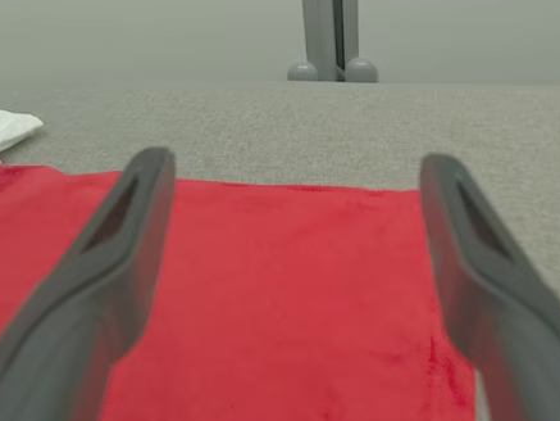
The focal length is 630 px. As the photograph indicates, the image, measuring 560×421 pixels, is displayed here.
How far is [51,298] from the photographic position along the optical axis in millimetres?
77

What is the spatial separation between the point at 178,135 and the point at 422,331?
0.704ft

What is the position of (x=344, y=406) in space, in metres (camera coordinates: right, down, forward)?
(0.022, 0.067, 0.227)

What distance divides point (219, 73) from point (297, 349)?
1.907 feet

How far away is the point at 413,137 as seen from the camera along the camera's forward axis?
1.221 ft

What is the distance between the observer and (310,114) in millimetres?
412

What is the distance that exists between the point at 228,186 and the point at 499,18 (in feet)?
1.565

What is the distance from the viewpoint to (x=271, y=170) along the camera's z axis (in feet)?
1.163

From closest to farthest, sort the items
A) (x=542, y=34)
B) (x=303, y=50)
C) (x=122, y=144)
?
(x=122, y=144) → (x=542, y=34) → (x=303, y=50)

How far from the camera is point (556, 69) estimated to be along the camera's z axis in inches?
27.34

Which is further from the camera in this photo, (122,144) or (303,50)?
(303,50)

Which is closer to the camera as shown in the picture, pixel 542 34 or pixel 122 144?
pixel 122 144

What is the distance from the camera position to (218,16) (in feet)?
2.422

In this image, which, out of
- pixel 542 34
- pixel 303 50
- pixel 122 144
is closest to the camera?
pixel 122 144

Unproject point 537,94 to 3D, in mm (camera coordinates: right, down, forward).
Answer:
(178, -80, 419)

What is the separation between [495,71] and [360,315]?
54.6 cm

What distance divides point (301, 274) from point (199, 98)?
20.3 centimetres

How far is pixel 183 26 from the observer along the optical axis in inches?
29.84

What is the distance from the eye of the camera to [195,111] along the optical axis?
429 millimetres

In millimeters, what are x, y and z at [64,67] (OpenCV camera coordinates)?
(-289, -193, 833)

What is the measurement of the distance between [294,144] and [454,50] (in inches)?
16.24

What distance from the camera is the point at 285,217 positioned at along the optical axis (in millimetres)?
313
